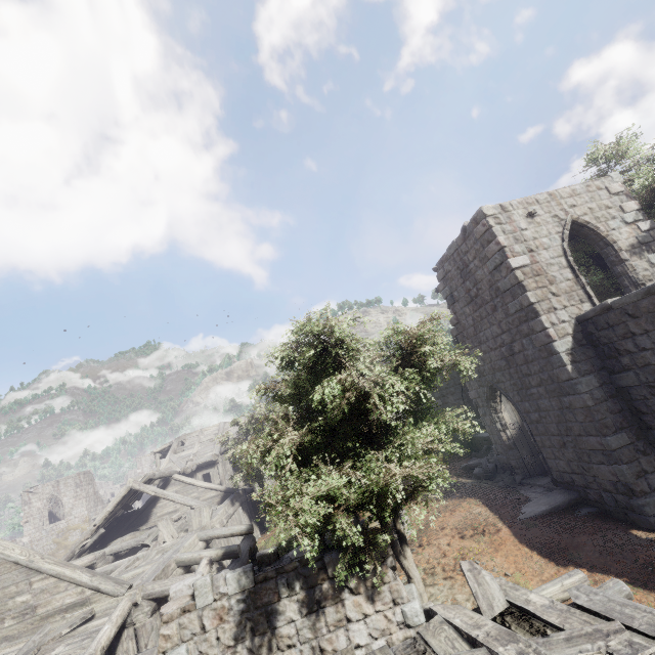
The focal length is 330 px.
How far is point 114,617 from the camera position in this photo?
9.06 m

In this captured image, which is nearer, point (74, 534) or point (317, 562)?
point (317, 562)

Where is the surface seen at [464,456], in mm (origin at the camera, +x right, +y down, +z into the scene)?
(7588, 7190, 18188)

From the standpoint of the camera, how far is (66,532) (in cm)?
3438

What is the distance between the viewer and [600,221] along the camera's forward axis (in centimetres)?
1155

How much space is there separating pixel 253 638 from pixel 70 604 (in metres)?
7.54

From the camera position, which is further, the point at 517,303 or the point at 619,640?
the point at 517,303

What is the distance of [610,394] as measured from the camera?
9562 mm

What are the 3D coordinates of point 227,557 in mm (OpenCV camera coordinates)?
(-3725, 8578, 12227)

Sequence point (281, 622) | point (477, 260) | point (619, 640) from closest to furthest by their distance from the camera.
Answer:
1. point (619, 640)
2. point (281, 622)
3. point (477, 260)

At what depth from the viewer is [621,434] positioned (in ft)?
30.0

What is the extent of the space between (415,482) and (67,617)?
11435 millimetres

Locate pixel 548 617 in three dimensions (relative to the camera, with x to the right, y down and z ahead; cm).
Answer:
(303, 399, 450)

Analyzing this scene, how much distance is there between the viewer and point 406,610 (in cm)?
662

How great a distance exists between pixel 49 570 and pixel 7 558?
138cm

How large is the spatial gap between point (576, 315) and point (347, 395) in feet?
28.4

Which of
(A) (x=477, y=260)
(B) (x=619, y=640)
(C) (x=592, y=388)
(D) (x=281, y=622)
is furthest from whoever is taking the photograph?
(A) (x=477, y=260)

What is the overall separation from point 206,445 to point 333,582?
2553 centimetres

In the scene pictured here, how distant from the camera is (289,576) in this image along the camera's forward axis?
6703mm

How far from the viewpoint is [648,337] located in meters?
8.45

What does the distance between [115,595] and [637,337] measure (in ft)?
54.6

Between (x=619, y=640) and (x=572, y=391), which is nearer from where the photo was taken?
(x=619, y=640)

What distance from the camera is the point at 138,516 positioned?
22.7 m
